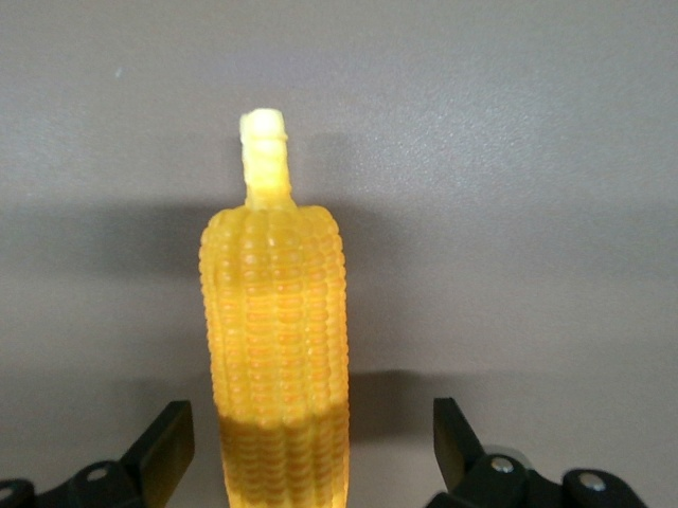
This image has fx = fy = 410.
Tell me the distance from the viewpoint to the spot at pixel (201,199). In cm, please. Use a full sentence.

The camera is separated from the spot at pixel (201,199) by 15 cm.

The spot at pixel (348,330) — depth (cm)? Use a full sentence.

The camera sees the spot at pixel (348,330) at a depth of 16 cm.

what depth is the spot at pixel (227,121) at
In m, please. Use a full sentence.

The z-distance from the camera to the spot at pixel (227,121) is 0.15 m.

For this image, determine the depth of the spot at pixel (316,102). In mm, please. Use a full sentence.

The camera sees the spot at pixel (316,102) at a depth of 149 mm.

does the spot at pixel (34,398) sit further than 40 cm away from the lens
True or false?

false

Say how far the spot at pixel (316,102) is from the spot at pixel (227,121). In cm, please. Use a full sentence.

The distance separating the spot at pixel (316,102) and the spot at pixel (227,121) is roughly 3 cm.

